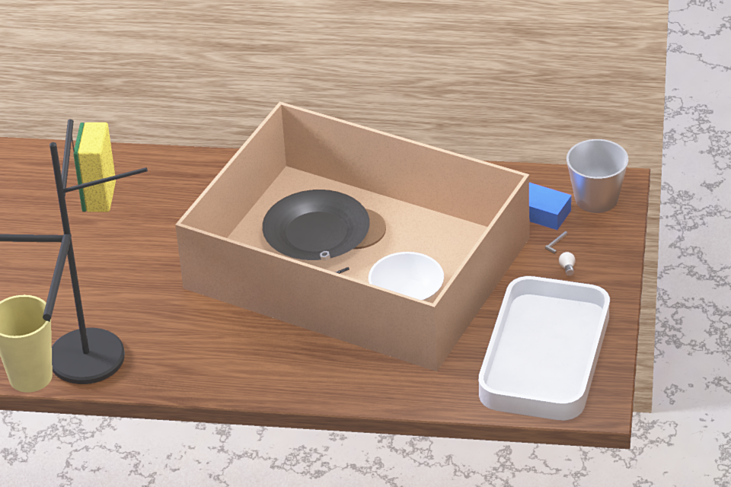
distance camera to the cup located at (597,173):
12 feet
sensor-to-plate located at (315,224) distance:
12 feet
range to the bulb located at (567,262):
12 feet
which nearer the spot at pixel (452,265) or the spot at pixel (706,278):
the spot at pixel (452,265)
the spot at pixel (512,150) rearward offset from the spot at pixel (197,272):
2 feet
